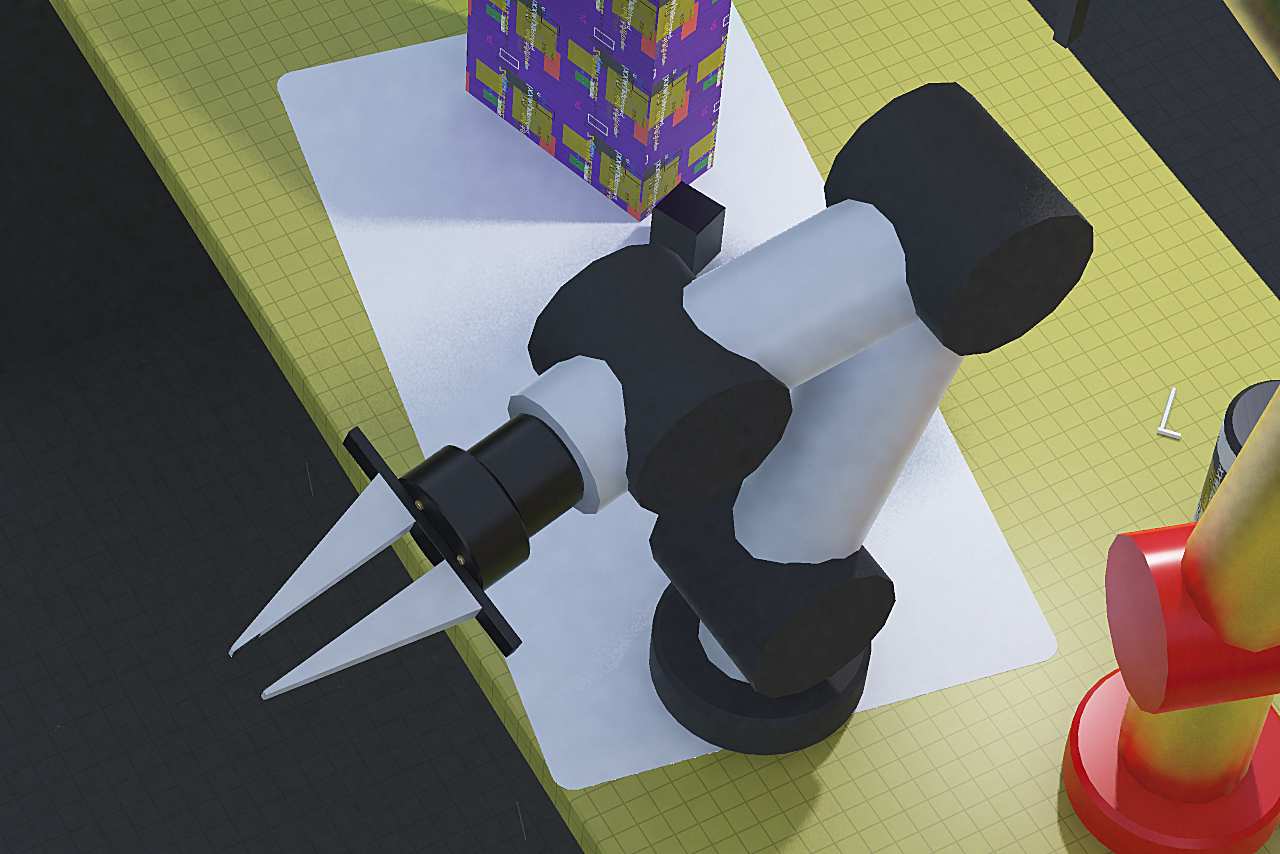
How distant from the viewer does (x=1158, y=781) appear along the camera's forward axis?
1.974 meters

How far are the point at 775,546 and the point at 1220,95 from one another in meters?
1.638

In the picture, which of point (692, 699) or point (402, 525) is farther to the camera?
point (692, 699)

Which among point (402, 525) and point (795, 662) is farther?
point (795, 662)

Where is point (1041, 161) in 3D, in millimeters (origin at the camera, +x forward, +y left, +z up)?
(2311, -256, 169)

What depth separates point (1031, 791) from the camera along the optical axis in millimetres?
2023

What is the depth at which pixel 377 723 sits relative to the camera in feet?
9.735

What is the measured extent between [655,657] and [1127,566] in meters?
0.287

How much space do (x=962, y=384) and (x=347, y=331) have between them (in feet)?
1.225

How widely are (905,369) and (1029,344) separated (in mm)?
388

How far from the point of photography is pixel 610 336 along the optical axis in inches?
71.19

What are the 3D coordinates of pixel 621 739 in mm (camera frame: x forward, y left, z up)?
(2027, 10, -175)

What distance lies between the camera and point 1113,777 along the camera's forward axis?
199.0 centimetres

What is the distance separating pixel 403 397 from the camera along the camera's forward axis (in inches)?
85.24

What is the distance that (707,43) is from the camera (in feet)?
7.160

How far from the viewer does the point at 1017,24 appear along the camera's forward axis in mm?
2384

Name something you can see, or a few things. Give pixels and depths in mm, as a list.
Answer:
- block (689,226): 2202 mm

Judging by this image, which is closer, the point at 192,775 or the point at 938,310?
the point at 938,310
